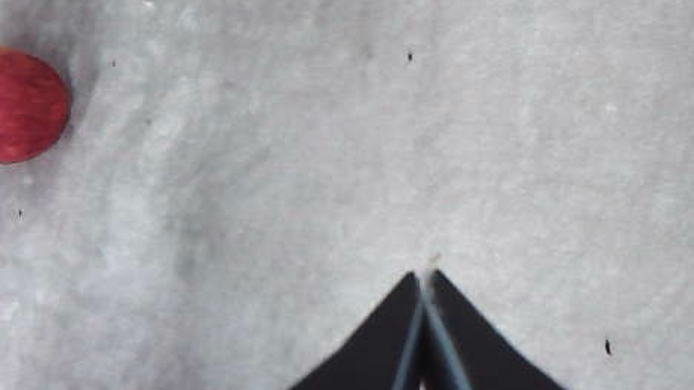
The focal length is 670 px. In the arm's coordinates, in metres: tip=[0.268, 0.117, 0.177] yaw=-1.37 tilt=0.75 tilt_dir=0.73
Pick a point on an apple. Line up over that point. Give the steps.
Apple: pixel (5, 113)
Where the gripper would land: (595, 315)
Gap right in the picture ~ -0.329 m
Gap up in the picture ~ 0.117 m
Picture right, in the arm's axes = (cos(yaw), sin(yaw)) = (cos(-1.37), sin(-1.37)) = (0.199, -0.980)
Picture up, in the arm's axes = (-sin(yaw), cos(yaw)) = (0.980, 0.199)
Move = gap right * picture right + gap up * picture up = -0.329 * (0.199, -0.980) + 0.117 * (0.980, 0.199) = (0.049, 0.346) m
New position = tip + move = (0.268, 0.117) + (0.049, 0.346) = (0.317, 0.463) m
Length of the move = sqrt(0.049**2 + 0.346**2) = 0.349 m
Lined up to begin with (within 0.02 m)? 0.349 >= 0.02, so no
